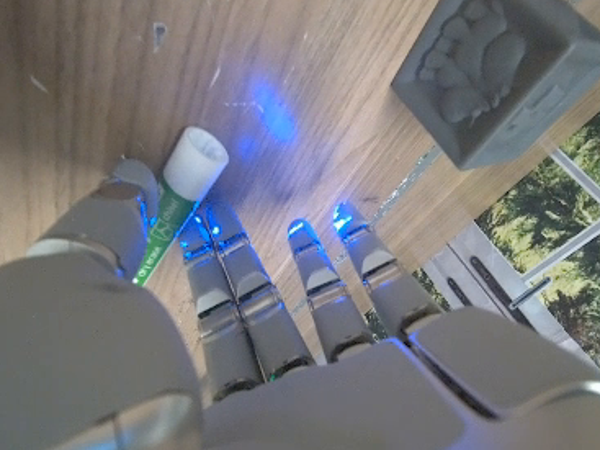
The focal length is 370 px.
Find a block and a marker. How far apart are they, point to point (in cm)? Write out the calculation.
Block: at (502, 58), depth ≈ 13.6 cm
Marker: at (183, 174), depth ≈ 13.5 cm
Gap across the image ≈ 12.5 cm
Depth gap = 13.6 − 13.5 = 0.1 cm
Straight-line distance = √(gap across the image² + depth gap²) = √(12.5² + 0.1²) = 12.5 cm
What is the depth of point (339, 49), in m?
0.144
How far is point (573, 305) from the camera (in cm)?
42.9
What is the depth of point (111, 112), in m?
0.117
